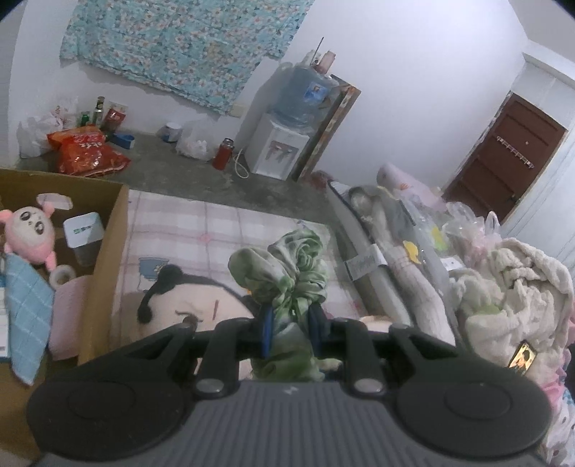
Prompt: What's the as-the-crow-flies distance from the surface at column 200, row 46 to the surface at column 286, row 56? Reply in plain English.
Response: In the real scene, the surface at column 200, row 46 and the surface at column 286, row 56 are separated by 553 millimeters, point to point.

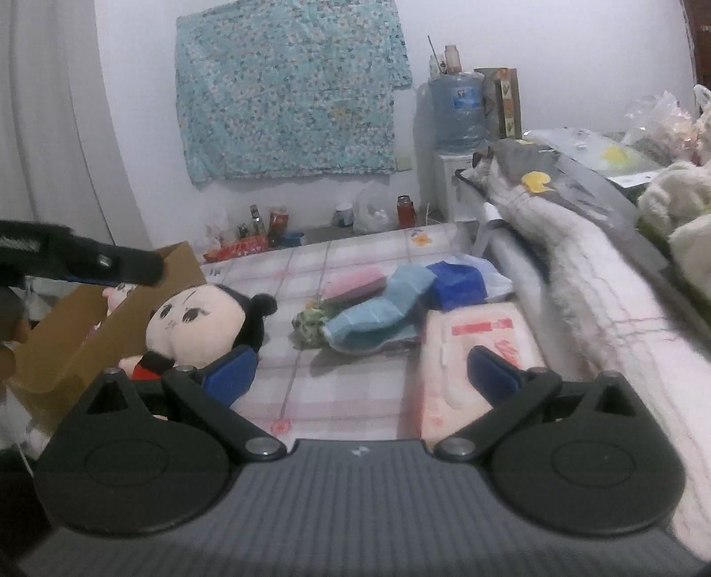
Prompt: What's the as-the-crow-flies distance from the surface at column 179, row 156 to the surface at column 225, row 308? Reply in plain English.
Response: In the real scene, the surface at column 179, row 156 and the surface at column 225, row 308 are separated by 1881 millimeters, point to point.

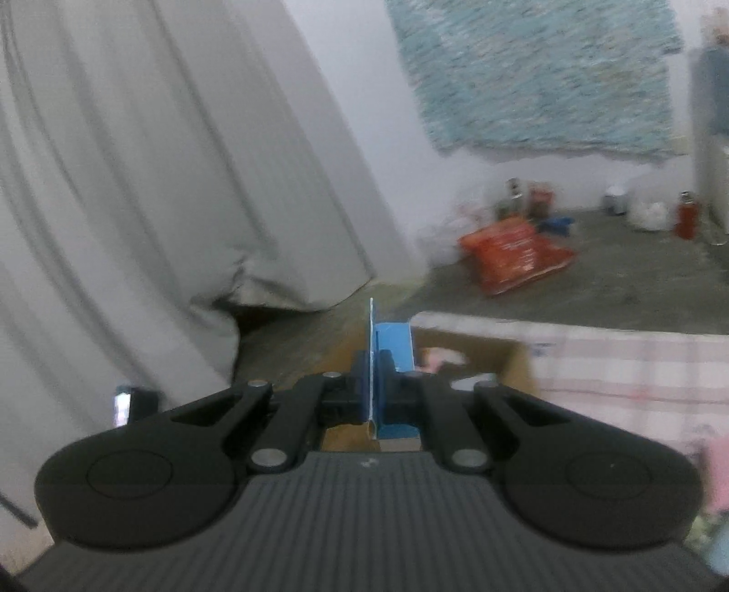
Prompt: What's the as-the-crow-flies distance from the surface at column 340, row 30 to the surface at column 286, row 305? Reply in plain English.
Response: In the real scene, the surface at column 340, row 30 and the surface at column 286, row 305 are separated by 1430 millimeters, point to point.

